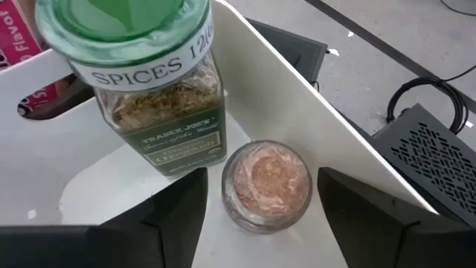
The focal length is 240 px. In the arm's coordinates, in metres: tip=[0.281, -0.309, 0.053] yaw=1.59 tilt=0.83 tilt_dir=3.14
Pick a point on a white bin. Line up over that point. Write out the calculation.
White bin: pixel (76, 178)
Spot straight below the gripper: (262, 176)
Error right in the image ≈ -0.111 m
Error up in the image ≈ 0.010 m
Image right, in the arm's axes = (cos(yaw), sin(yaw)) = (cos(1.59), sin(1.59)) = (-0.019, 1.000)
Image up, in the arm's axes = (-sin(yaw), cos(yaw)) = (-1.000, -0.019)
Move = error right · image right + error up · image up = -0.111 · (-0.019, 1.000) + 0.010 · (-1.000, -0.019) = (-0.008, -0.111) m
Goal = tip + move = (0.281, -0.309) + (-0.008, -0.111) = (0.273, -0.420) m
Length of the move = √((-0.008)² + (-0.111)²) = 0.111 m
Already lined up (within 0.02 m)? 0.111 ≥ 0.02, so no
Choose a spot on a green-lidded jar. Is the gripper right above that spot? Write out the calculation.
Green-lidded jar: pixel (134, 43)
Spot straight below the gripper: (262, 176)
Error right in the image ≈ -0.037 m
Error up in the image ≈ 0.012 m
Image right, in the arm's axes = (cos(yaw), sin(yaw)) = (cos(1.59), sin(1.59)) = (-0.019, 1.000)
Image up, in the arm's axes = (-sin(yaw), cos(yaw)) = (-1.000, -0.019)
Move = error right · image right + error up · image up = -0.037 · (-0.019, 1.000) + 0.012 · (-1.000, -0.019) = (-0.011, -0.037) m
Goal = tip + move = (0.281, -0.309) + (-0.011, -0.037) = (0.270, -0.346) m
Length of the move = √((-0.011)² + (-0.037)²) = 0.039 m
Lined up (within 0.02 m)? 0.039 ≥ 0.02, so no
